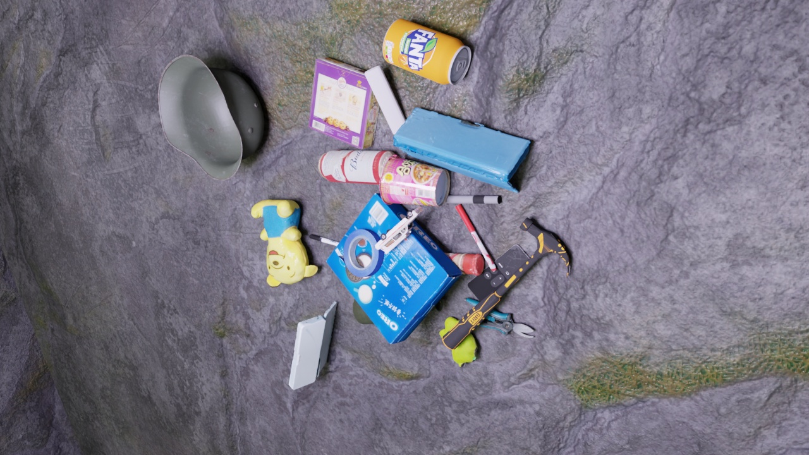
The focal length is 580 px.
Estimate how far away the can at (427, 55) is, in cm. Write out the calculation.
Edge pixels: (385, 35), (469, 69)
True size ≈ 15.7 cm
Size in pixels = √((469 − 385)² + (69 − 35)²) = 91 px
Depth = focal length × true size / size in pixels = 580 × 15.7 / 91 = 100.1 cm
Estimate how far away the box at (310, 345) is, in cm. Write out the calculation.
Edge pixels: (337, 302), (291, 388)
True size ≈ 23.0 cm
Size in pixels = √((337 − 291)² + (388 − 302)²) = 98 px
Depth = focal length × true size / size in pixels = 580 × 23.0 / 98 = 136.1 cm
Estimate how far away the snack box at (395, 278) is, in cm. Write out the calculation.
Edge pixels: (351, 224), (429, 311)
True size ≈ 23.3 cm
Size in pixels = √((429 − 351)² + (311 − 224)²) = 117 px
Depth = focal length × true size / size in pixels = 580 × 23.3 / 117 = 115.5 cm
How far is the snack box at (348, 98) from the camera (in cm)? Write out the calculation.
Edge pixels: (345, 63), (345, 142)
True size ≈ 15.9 cm
Size in pixels = 142 − 63 = 79 px
Depth = focal length × true size / size in pixels = 580 × 15.9 / 79 = 116.7 cm
